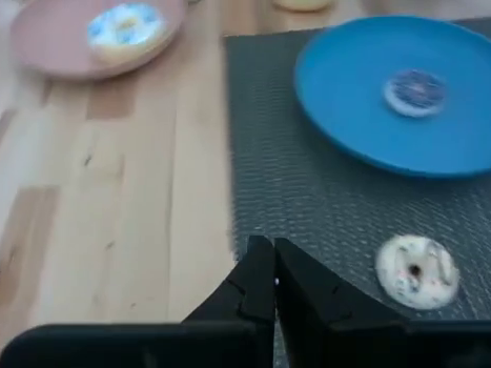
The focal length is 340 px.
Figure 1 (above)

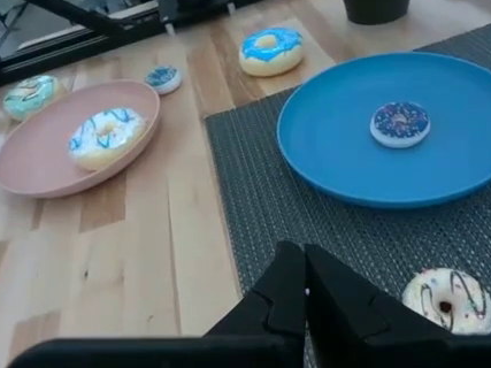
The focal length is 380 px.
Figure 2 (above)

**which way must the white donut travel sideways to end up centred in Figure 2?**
Right

